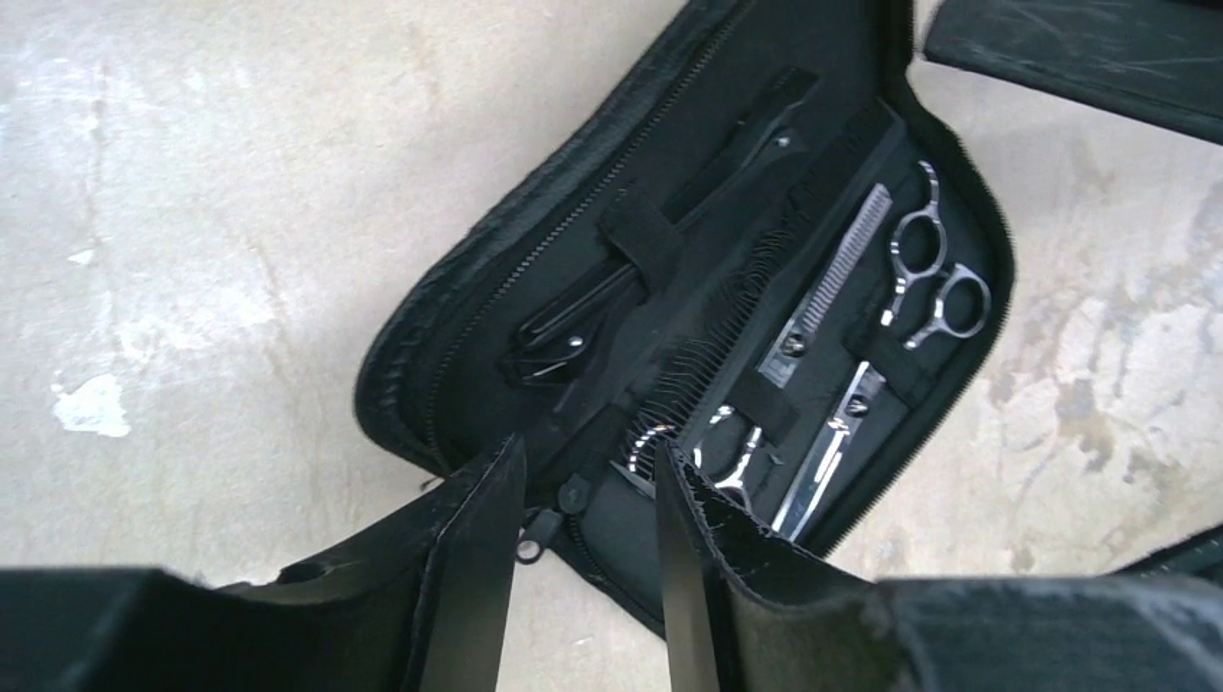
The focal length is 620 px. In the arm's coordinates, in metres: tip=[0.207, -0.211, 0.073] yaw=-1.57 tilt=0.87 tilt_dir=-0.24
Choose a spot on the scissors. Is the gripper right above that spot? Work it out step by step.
Scissors: pixel (821, 462)
Spot straight below the gripper: (550, 427)
Error right in the image ≈ 0.105 m
Error up in the image ≈ -0.017 m
Image right, in the arm's axes = (cos(yaw), sin(yaw)) = (cos(-1.57), sin(-1.57)) = (0.001, -1.000)
Image up, in the arm's axes = (-sin(yaw), cos(yaw)) = (1.000, 0.001)
Move = error right × image right + error up × image up = 0.105 × (0.001, -1.000) + (-0.017) × (1.000, 0.001) = (-0.017, -0.105) m
New position = tip + move = (0.207, -0.211) + (-0.017, -0.105) = (0.190, -0.316) m
Distance to move = √((-0.017)² + (-0.105)²) = 0.106 m
Lined up (within 0.02 m)? 0.106 ≥ 0.02, so no
